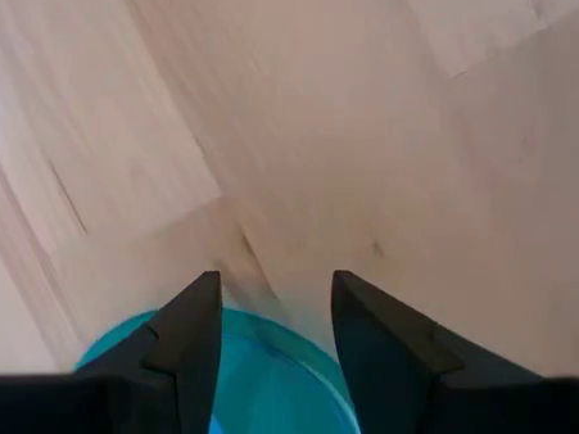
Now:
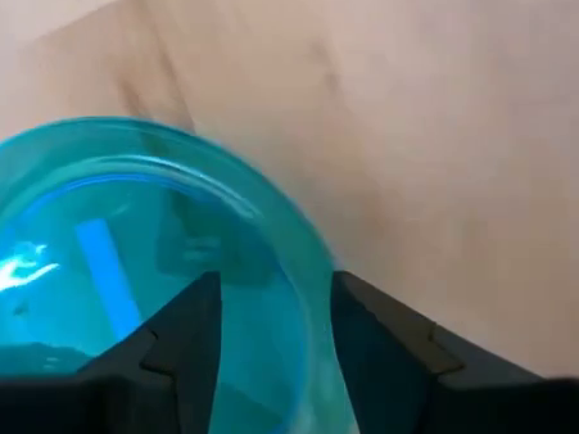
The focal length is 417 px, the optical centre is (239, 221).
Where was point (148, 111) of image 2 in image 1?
[236, 279]
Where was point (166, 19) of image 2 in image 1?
[243, 215]
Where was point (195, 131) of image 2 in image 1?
[272, 290]
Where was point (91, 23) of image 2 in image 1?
[188, 220]
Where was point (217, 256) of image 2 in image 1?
[303, 385]
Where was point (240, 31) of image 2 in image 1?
[299, 219]
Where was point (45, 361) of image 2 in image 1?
out of view
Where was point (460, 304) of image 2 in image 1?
hidden
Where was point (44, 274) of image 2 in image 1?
hidden
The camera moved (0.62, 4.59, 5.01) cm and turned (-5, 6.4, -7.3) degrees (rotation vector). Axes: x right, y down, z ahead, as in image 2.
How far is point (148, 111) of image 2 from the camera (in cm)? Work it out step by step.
Same point in image 1: (236, 279)
Lens distortion: small
Without the rotation = (236, 279) rotated by (5, -6.4, 7.3) degrees = (184, 239)
Shift in y = 239 - 111 = 128 px
Pixels from centre = 239 - 221 = 18 px
Depth = (focal length * move down - pixels from centre * move ahead) / shift = (417 * 4.59 - 18 * 5.01) / 128 = (1914.03 - 90.18) / 128 = 1823.85 / 128 = 14.2 cm
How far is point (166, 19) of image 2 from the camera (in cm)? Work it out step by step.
Same point in image 1: (243, 215)
Lens distortion: small
Without the rotation = (243, 215) rotated by (5, -6.4, 7.3) degrees = (199, 176)
Shift in y = 176 - 19 = 157 px
Pixels from centre = 176 - 221 = -45 px
Depth = (focal length * move down - pixels from centre * move ahead) / shift = (417 * 4.59 - (-45) * 5.01) / 157 = (1914.03 - (-225.45)) / 157 = 2139.48 / 157 = 13.6 cm
